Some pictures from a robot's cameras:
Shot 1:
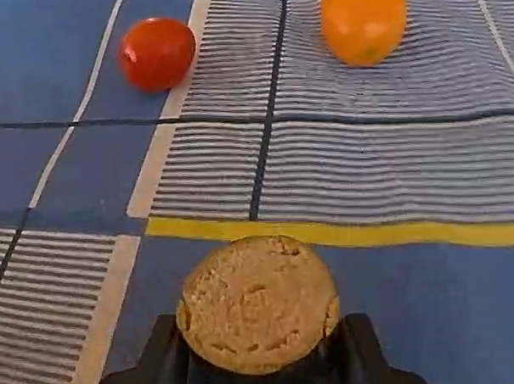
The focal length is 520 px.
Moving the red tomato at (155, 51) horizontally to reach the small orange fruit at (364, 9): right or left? right
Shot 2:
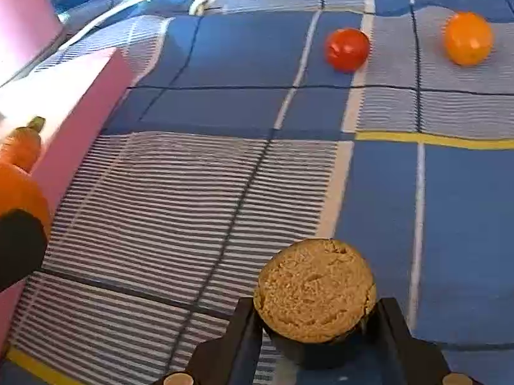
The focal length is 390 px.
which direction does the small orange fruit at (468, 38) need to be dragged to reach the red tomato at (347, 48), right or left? left
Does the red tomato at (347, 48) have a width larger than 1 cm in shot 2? yes
